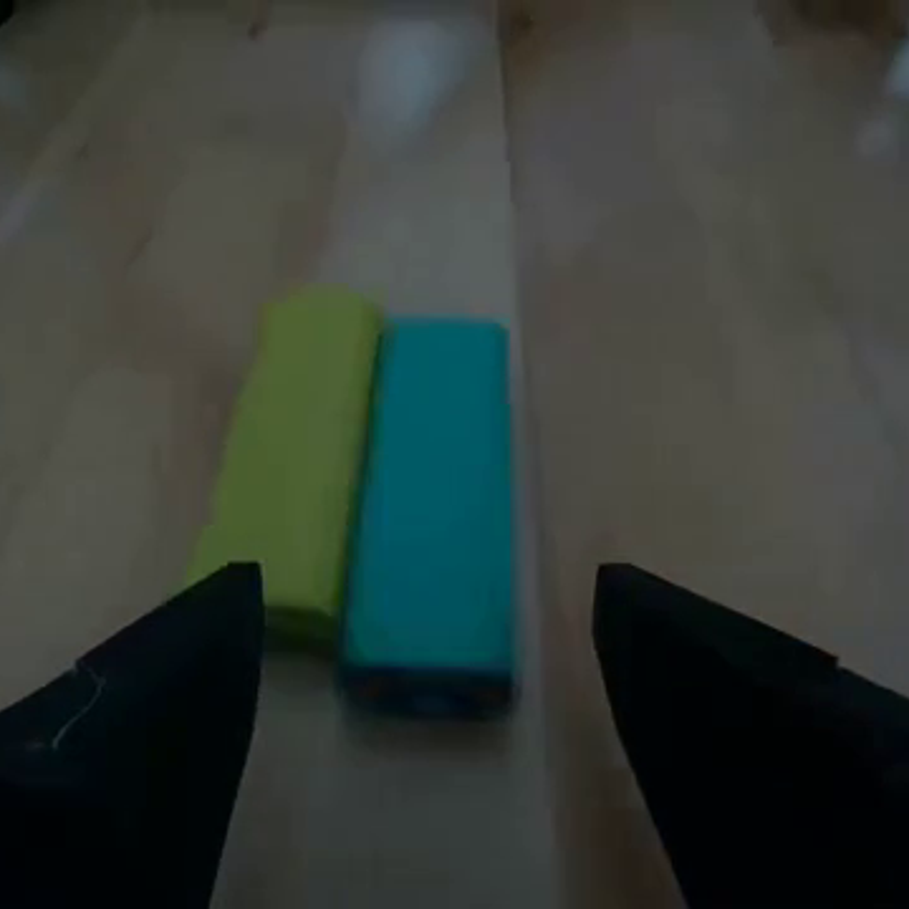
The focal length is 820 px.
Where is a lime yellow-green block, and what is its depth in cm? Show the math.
Pixel: (294, 460)
Edges: (225, 440), (360, 474)
Size in the image = sqrt((360 - 225)^2 + (474 - 440)^2) = 139 px
Real size: about 2.5 cm
Distance = focal length * real size / size in the image = 820 * 2.5 / 139 = 14.7 cm
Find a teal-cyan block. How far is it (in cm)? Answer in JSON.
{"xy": [435, 496], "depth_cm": 13.1}
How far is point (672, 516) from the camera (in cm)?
14.2
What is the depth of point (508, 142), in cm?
23.3
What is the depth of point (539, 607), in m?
0.131
